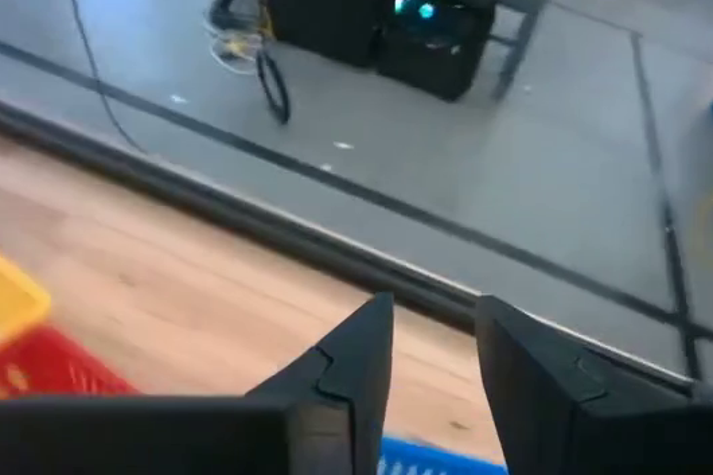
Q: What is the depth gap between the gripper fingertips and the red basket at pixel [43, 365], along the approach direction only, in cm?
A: about 6.1 cm
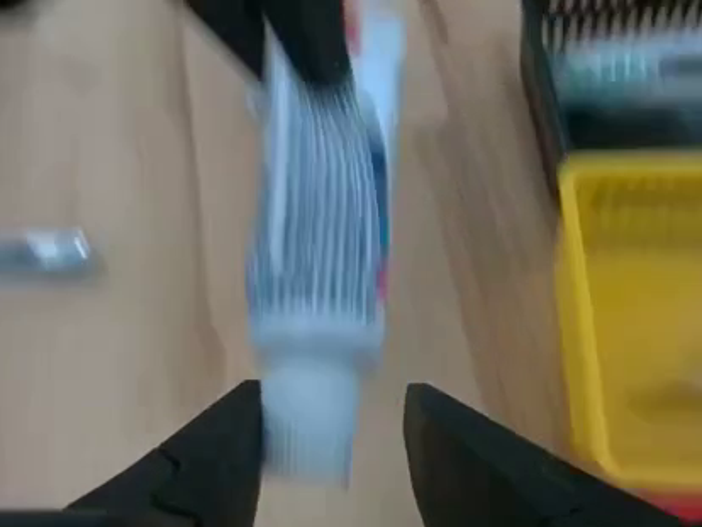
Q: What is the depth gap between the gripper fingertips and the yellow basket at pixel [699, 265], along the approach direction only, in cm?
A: about 12.7 cm
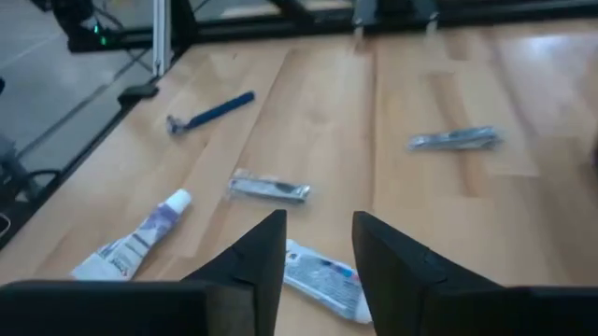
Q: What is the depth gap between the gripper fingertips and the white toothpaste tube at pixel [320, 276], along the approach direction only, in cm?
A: about 6.6 cm
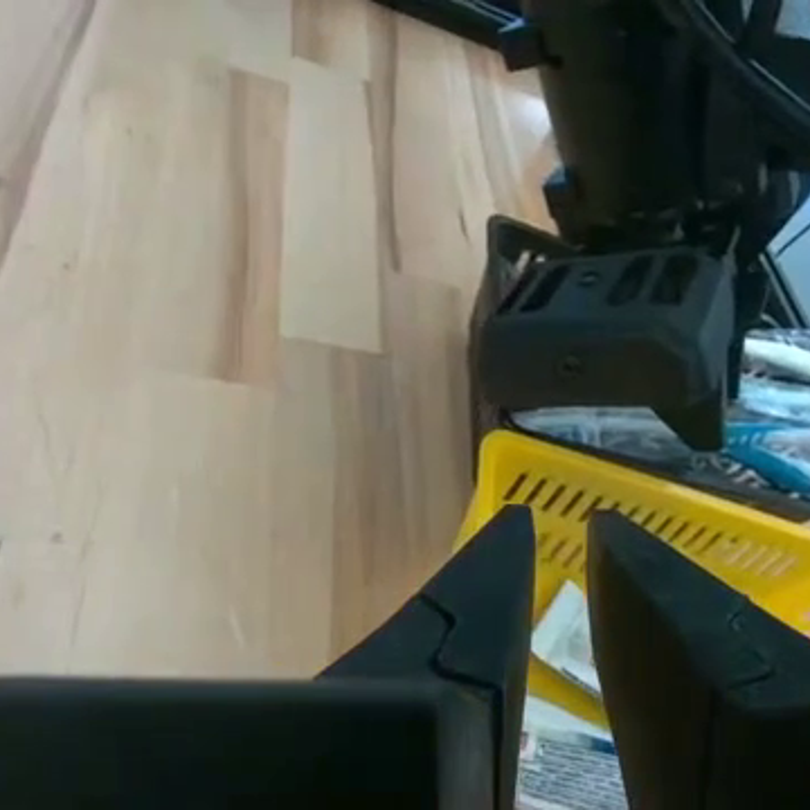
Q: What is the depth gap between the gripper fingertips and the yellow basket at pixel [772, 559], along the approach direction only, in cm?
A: about 13.8 cm
